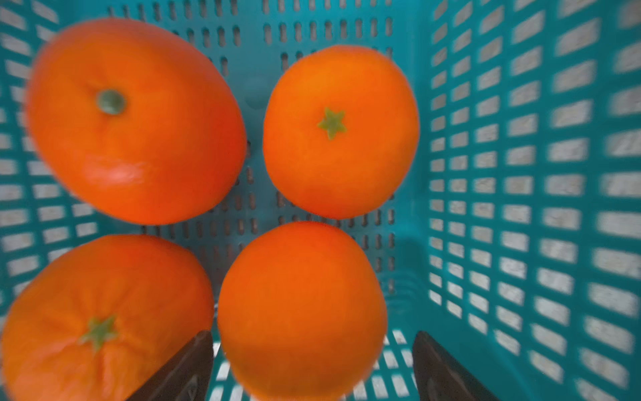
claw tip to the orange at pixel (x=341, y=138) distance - 7.8 cm
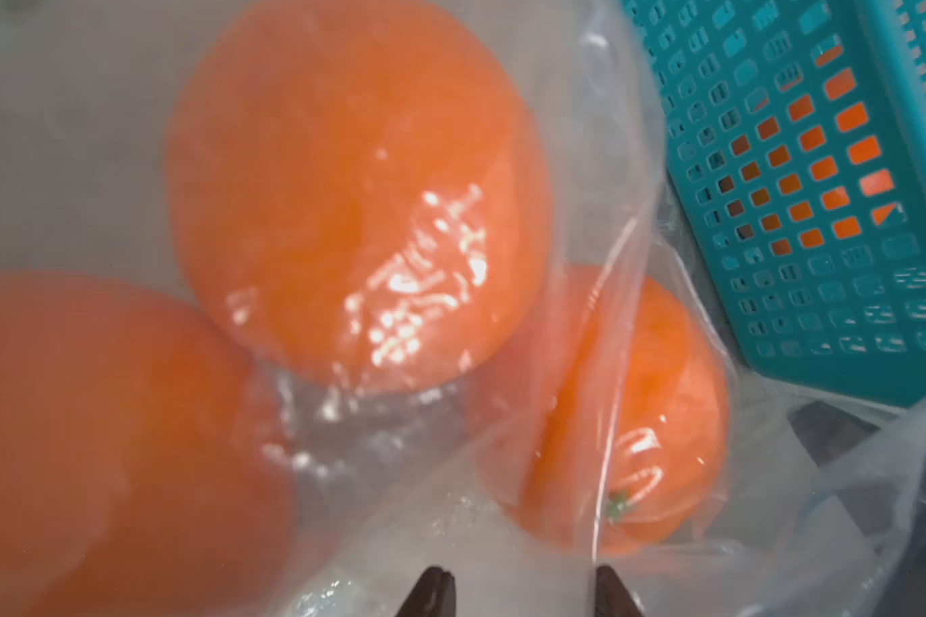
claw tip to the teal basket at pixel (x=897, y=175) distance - 15.2 cm
